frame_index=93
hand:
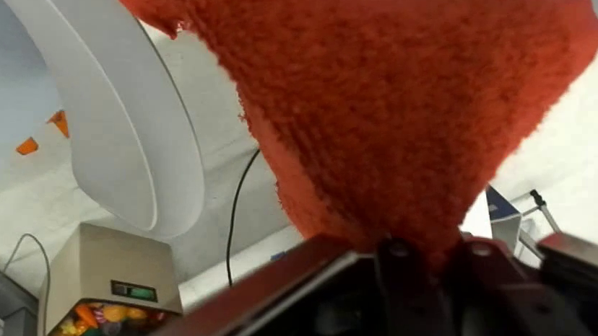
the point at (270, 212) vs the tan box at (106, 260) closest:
The tan box at (106, 260)
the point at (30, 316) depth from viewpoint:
1.46 m
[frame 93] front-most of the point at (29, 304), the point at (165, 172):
The point at (165, 172)
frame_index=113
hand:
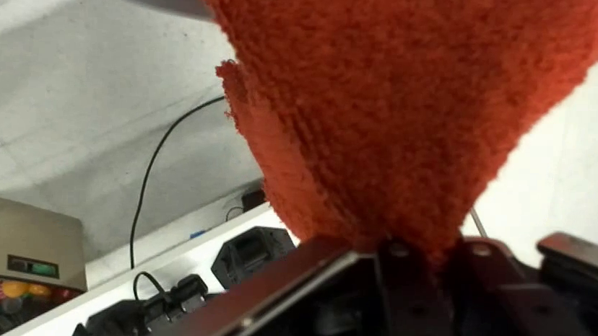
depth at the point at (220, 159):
1.57 m
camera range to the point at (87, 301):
0.88 m
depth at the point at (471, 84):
0.14 m
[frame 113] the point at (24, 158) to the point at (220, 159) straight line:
0.51 m
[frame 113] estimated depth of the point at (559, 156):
2.05 m
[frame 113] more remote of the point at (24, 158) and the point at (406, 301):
The point at (24, 158)
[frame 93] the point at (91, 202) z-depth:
1.43 m
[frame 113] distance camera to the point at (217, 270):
0.90 m
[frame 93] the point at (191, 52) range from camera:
1.28 m
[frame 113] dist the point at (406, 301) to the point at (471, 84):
0.07 m
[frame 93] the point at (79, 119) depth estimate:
0.55 m
